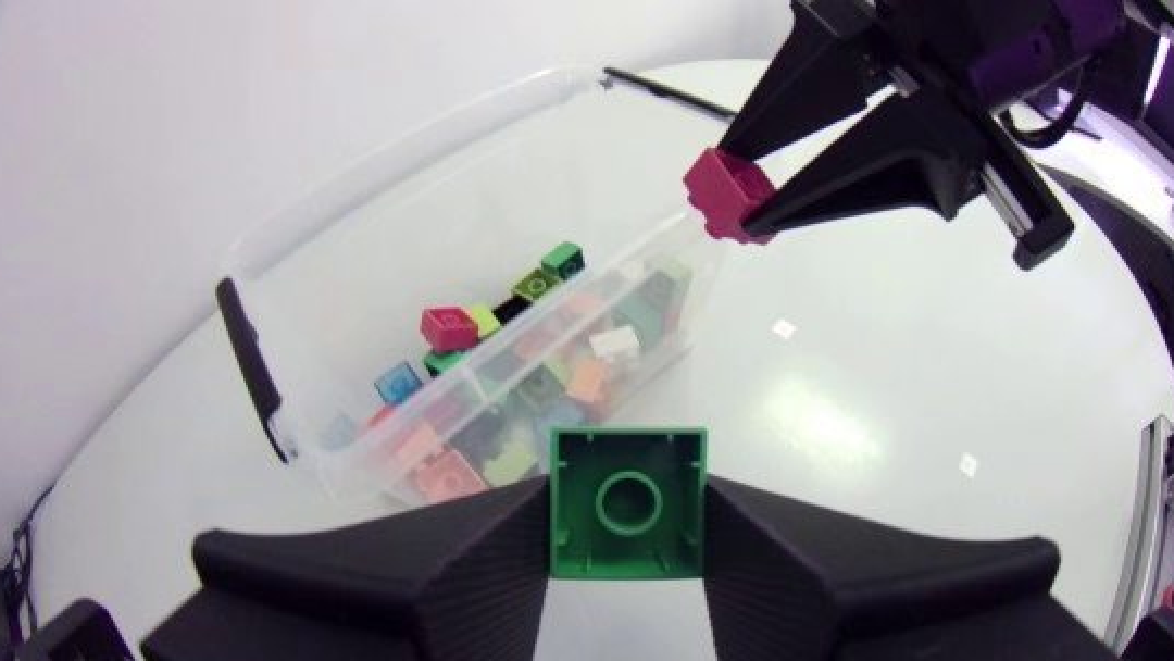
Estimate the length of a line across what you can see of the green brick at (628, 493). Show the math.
Actual size ≈ 3.0 cm
Endpoints: (628, 429), (628, 577)
Size in the image = 577 - 429 = 148 px
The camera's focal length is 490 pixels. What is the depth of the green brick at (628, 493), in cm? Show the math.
Distance = focal length × actual size / size in the image = 490 × 3.0 / 148 = 9.9 cm
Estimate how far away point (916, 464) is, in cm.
32.1
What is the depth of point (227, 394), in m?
0.35
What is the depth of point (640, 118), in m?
0.30
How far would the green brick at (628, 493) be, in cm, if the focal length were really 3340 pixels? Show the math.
Distance = focal length × actual size / size in the image = 3340 × 3.0 / 148 = 67.7 cm
